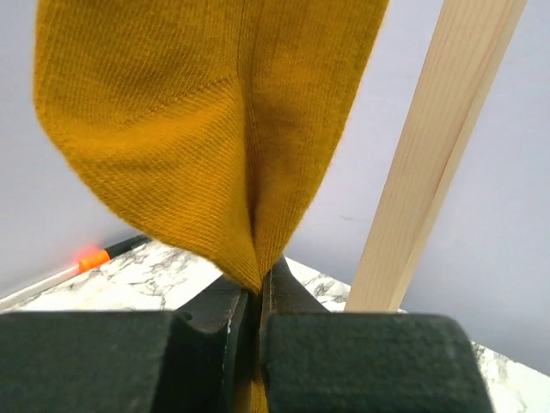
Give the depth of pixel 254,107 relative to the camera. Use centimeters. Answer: That's 9.6 centimeters.
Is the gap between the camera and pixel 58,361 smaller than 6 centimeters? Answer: Yes
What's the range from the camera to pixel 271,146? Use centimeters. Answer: 10.0 centimeters, roughly.
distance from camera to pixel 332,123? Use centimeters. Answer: It's about 9.2 centimeters away.
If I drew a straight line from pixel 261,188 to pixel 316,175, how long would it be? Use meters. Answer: Around 0.018 meters, point to point.
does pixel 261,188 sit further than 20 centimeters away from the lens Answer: No
